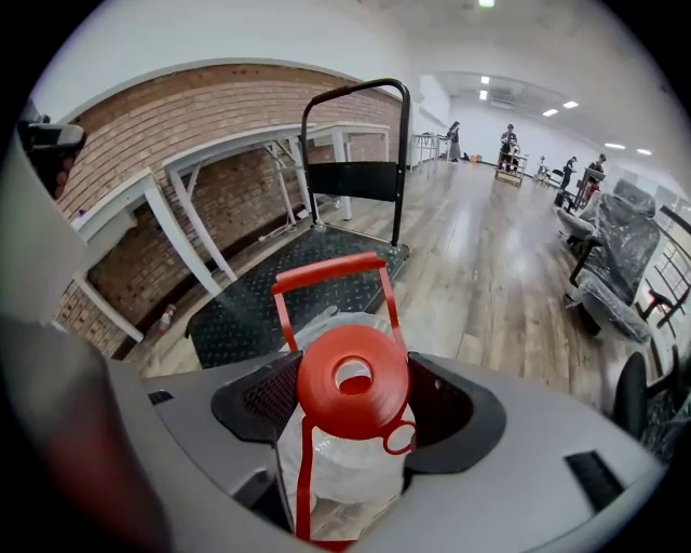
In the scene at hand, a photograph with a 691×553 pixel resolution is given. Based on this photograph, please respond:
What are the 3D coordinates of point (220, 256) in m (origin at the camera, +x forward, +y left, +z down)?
(0.707, 0.678, -0.100)

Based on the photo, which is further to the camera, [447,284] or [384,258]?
[447,284]

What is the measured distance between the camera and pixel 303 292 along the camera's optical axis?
0.573 m

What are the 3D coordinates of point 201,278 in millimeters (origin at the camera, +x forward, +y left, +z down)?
(571, 667, 10)

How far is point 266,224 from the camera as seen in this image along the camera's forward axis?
1.299 metres

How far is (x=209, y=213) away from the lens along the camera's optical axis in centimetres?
89.2

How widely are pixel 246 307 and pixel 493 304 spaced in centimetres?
108.0

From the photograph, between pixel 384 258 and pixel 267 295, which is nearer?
pixel 267 295

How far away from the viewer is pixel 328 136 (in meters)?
1.110

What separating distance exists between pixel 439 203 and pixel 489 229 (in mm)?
608

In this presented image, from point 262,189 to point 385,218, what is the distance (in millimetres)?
1058

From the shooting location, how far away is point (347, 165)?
1.868 ft

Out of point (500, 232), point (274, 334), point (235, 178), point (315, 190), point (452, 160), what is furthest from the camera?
point (452, 160)

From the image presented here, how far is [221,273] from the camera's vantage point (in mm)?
1005

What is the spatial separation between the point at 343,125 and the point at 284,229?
3.137 feet

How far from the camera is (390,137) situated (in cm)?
231.4

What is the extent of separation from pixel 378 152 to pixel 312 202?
6.700 ft

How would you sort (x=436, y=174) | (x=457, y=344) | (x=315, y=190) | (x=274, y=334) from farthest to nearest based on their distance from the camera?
(x=436, y=174), (x=315, y=190), (x=457, y=344), (x=274, y=334)

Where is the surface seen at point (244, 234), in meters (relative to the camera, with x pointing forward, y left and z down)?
(1.175, 0.880, -0.335)

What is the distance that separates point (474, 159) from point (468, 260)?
6.459m

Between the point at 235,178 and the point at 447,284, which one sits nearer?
the point at 447,284

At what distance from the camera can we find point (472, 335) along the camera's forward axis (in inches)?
21.75

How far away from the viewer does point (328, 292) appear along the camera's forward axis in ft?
1.858
